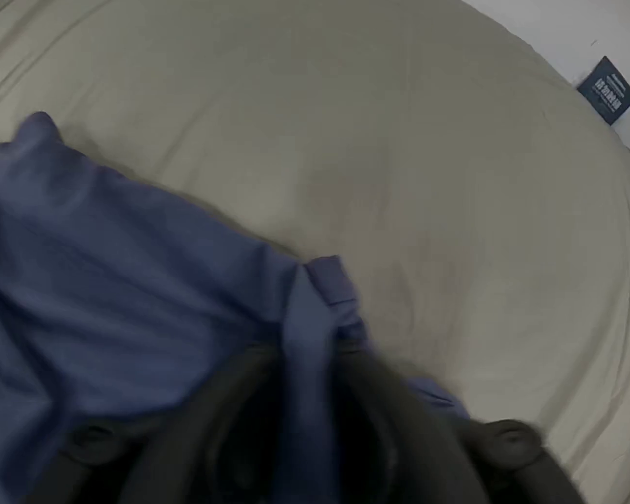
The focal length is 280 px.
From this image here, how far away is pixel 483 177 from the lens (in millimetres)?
157

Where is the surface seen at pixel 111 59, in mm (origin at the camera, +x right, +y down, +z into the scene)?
(-148, -133, 128)

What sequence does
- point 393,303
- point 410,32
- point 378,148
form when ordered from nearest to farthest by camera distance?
point 393,303, point 378,148, point 410,32

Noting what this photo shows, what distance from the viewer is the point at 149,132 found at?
119 millimetres

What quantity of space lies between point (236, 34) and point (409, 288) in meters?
0.205

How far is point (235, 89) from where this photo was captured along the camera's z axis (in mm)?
138

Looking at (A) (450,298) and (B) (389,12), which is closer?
(A) (450,298)

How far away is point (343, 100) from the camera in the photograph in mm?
151

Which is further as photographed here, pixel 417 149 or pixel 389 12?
pixel 389 12

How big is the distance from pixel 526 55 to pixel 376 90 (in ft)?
1.402

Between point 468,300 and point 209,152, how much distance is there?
0.151 metres

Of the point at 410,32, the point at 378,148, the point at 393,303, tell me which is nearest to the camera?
the point at 393,303

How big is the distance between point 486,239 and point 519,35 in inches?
26.91

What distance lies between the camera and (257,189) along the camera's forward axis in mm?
122

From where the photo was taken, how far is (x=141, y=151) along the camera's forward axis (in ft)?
0.378

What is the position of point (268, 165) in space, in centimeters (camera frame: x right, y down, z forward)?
(-2.2, -4.1, 12.7)

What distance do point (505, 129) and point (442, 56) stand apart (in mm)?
96

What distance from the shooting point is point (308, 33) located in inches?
6.67

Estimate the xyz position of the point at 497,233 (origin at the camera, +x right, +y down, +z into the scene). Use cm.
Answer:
(11.1, -0.8, 14.5)

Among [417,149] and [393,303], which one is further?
[417,149]

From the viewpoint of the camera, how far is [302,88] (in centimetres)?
14.8

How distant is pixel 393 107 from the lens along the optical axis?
0.519 feet

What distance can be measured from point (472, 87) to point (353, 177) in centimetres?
17.5
